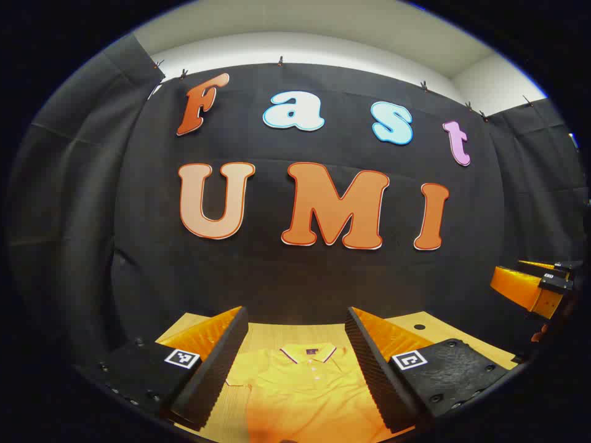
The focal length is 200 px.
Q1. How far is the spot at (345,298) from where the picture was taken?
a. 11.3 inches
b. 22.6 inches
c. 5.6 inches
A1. b

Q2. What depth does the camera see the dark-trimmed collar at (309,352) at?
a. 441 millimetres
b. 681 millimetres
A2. a

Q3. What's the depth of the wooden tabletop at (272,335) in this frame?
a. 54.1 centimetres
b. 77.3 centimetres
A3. a

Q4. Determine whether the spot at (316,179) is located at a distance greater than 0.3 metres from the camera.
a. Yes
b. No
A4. a

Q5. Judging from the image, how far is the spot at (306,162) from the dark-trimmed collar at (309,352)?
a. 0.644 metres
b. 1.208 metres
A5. a

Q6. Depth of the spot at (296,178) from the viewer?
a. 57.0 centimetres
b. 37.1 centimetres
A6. a

